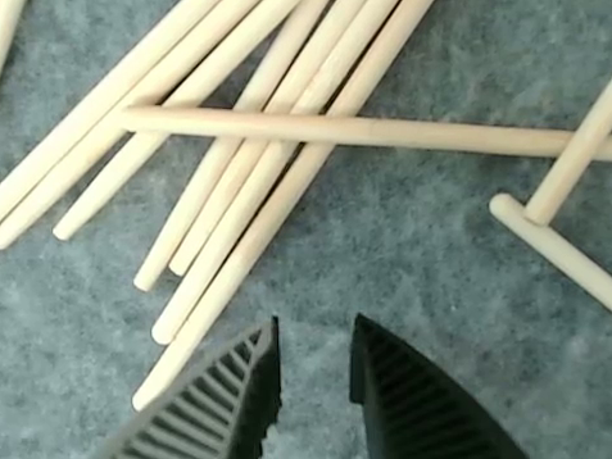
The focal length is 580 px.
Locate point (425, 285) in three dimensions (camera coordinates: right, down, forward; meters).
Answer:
(0.028, 0.013, 0.131)

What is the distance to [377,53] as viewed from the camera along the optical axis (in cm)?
12.5

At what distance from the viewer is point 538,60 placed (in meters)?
0.123

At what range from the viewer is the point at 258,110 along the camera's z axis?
131mm

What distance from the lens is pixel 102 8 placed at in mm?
136

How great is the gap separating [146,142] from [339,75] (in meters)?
0.045

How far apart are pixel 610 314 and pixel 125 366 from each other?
11.5 cm

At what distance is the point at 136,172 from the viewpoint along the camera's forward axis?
138 millimetres

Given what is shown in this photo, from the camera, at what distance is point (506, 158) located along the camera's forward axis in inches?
4.96

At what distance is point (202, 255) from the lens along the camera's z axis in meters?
0.134

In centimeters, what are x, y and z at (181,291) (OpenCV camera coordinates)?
(-2.9, 1.4, 13.6)

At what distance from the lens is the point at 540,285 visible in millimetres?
127

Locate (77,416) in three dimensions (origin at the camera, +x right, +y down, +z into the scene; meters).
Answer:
(-0.057, 0.047, 0.147)

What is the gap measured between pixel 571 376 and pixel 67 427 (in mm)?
123

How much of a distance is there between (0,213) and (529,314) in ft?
0.403

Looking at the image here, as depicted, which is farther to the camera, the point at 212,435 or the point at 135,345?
the point at 135,345

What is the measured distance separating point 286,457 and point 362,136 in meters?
0.080

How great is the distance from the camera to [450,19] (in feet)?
0.409

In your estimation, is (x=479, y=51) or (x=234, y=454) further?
(x=479, y=51)

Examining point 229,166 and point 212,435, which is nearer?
point 212,435
